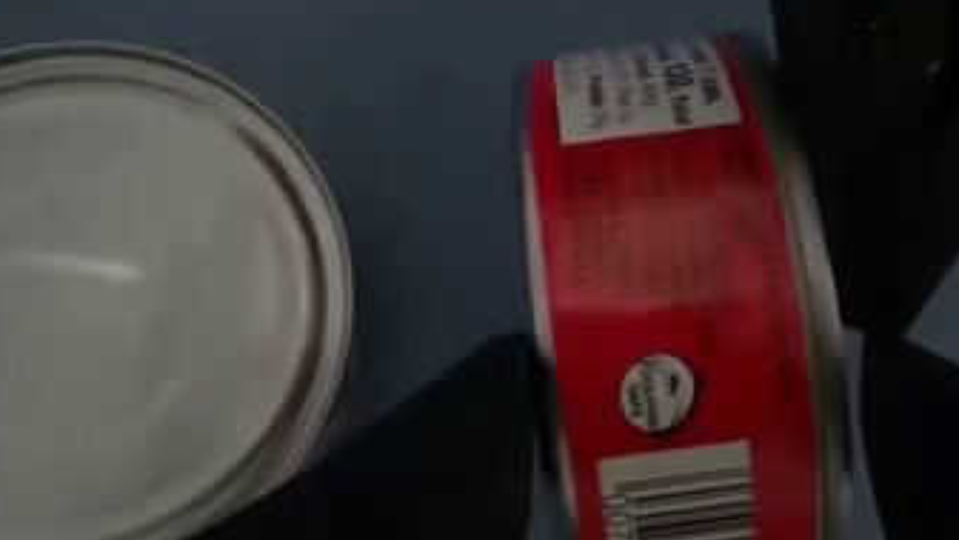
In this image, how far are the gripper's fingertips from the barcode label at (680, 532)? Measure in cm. 1.8 cm
